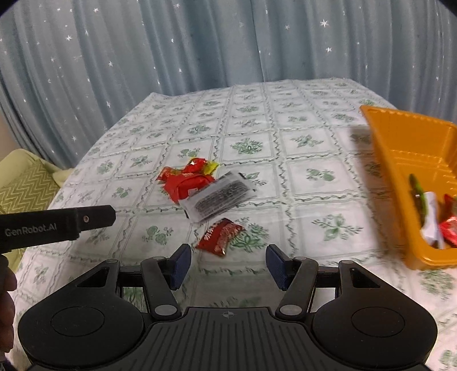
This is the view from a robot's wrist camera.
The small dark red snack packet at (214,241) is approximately 2.6 centimeters in width.
